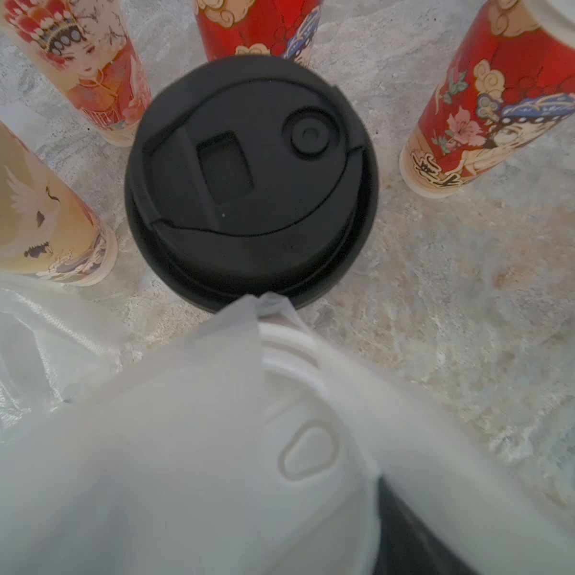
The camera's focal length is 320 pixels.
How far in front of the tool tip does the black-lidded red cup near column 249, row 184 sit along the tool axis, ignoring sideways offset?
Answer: 0.049 meters or so.
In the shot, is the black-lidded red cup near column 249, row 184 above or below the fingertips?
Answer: The black-lidded red cup near column 249, row 184 appears above the fingertips in the shot.
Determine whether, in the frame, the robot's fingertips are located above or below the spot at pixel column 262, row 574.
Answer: In the frame, the robot's fingertips are above the spot at pixel column 262, row 574.
